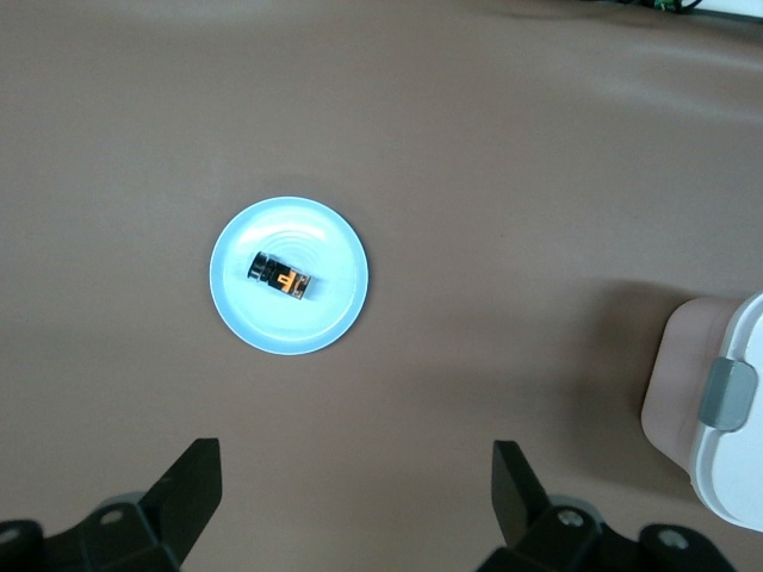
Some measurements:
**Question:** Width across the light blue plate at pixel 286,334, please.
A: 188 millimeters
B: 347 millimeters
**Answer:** A

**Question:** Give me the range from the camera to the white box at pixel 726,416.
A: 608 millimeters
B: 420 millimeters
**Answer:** B

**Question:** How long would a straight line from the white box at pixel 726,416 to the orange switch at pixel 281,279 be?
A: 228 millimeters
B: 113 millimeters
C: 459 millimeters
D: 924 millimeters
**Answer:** C

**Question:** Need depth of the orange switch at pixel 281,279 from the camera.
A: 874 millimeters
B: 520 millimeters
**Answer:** B

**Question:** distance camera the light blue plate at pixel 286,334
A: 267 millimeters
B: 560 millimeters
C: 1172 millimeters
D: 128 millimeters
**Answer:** B

